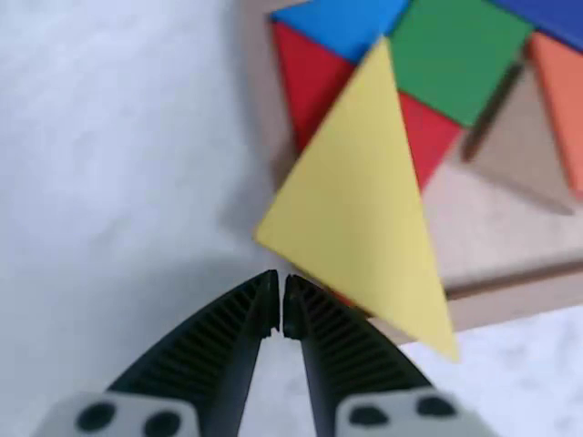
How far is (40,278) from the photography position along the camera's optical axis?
0.144 metres

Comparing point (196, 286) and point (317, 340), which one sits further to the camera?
point (196, 286)

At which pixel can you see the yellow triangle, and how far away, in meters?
(364, 201), 0.119 meters

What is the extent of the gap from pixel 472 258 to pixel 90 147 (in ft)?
0.440

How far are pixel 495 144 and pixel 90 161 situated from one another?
0.134 m

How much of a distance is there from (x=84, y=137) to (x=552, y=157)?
0.508ft

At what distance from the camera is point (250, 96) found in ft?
0.460

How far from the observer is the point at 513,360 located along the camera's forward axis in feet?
0.445

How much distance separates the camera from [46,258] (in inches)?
5.67

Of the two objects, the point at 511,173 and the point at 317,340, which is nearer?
the point at 317,340

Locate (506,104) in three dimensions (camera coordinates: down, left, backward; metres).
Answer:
(-0.036, -0.065, -0.129)

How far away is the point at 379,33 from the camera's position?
0.129 metres

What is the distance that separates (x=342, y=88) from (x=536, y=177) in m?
0.067

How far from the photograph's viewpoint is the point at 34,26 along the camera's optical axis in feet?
0.469

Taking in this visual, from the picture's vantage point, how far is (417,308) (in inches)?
4.67

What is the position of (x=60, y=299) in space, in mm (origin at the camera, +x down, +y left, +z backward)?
(28, 84, -144)

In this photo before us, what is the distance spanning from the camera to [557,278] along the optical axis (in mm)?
129
